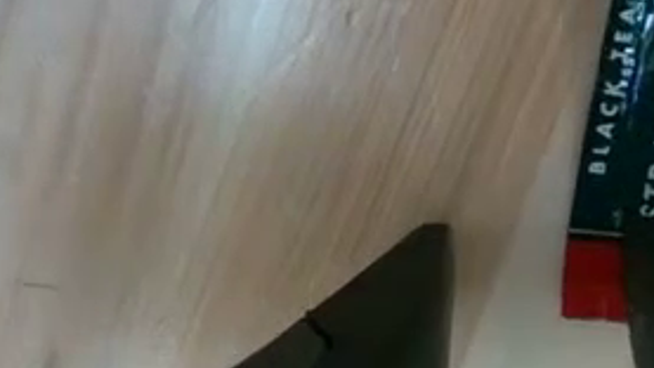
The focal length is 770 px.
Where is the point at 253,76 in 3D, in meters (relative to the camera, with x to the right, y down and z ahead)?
(-0.008, -0.013, 0.091)

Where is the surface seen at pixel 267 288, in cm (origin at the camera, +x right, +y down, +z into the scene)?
(-0.7, 1.3, 9.8)

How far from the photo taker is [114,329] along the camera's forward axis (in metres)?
0.10

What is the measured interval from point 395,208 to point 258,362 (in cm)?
2.9

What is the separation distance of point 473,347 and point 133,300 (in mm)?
42

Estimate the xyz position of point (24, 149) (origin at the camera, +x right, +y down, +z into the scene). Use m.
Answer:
(-0.035, -0.004, 0.098)

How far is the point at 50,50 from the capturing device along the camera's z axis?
3.70 inches

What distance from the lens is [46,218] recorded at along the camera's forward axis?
0.328ft

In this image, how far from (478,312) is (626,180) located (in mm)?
25

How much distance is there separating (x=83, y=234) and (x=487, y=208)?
49mm

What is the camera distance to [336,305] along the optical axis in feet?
0.27

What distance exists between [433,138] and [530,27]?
0.056 feet

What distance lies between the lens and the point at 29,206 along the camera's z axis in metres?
0.10

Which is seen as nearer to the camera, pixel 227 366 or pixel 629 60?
pixel 629 60

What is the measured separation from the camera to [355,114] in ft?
0.30

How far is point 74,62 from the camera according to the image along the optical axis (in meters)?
0.09

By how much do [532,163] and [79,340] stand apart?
0.198 ft

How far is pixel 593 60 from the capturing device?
84mm

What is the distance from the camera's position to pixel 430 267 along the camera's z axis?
0.09m
